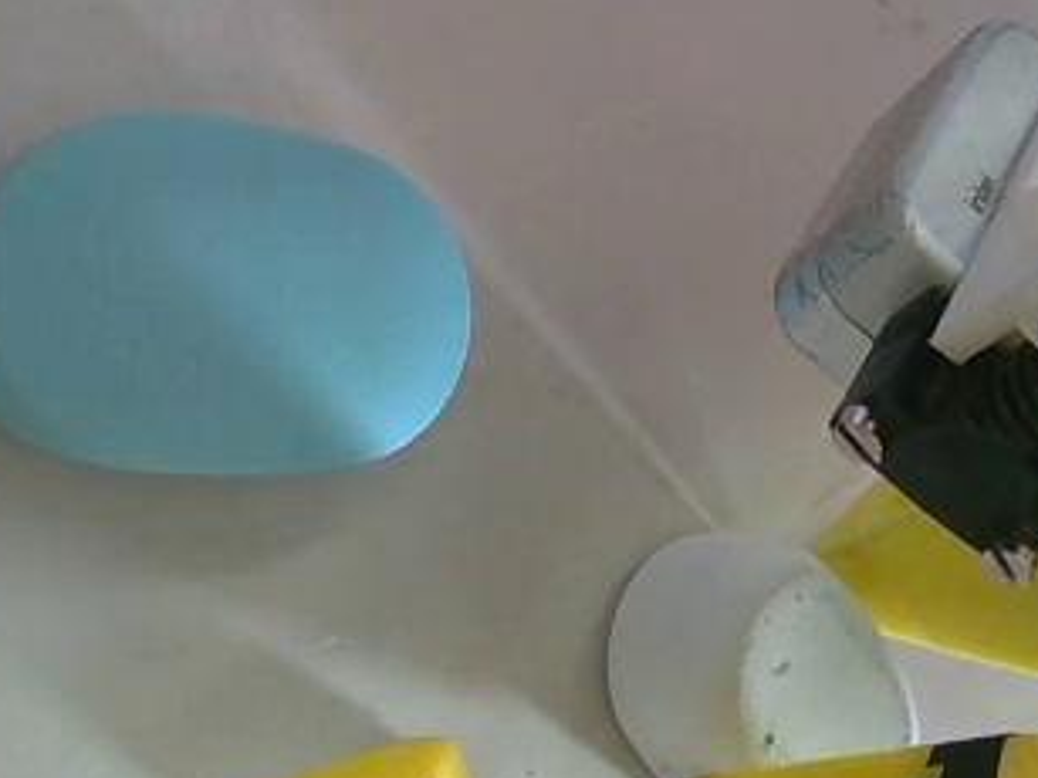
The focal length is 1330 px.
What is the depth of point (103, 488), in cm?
16.2
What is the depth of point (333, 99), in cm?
18.9
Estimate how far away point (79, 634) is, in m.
0.159
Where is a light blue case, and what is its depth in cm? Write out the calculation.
Pixel: (204, 295)
Opposite edges: (191, 471), (215, 117)
Apparent span = sqrt((215 - 191)^2 + (471 - 117)^2) = 355 px
Actual span: about 4.0 cm
Depth = focal length * actual span / apparent span = 1330 * 4.0 / 355 = 15.0 cm
